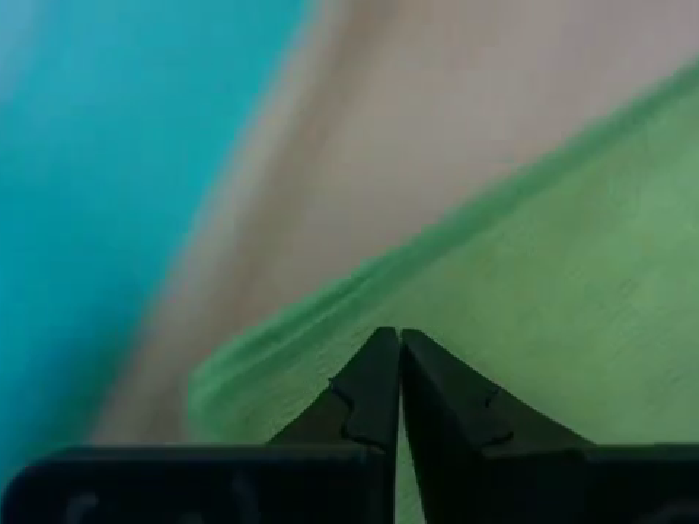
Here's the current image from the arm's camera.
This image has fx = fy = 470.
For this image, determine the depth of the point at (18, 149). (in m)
Around 0.133 m
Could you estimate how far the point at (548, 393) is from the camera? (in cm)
Around 10.7 cm
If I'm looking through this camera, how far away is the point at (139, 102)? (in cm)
Around 12.8 cm
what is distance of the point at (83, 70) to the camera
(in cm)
Around 13.1 cm
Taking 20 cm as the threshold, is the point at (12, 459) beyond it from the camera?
No
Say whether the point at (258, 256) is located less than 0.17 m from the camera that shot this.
Yes
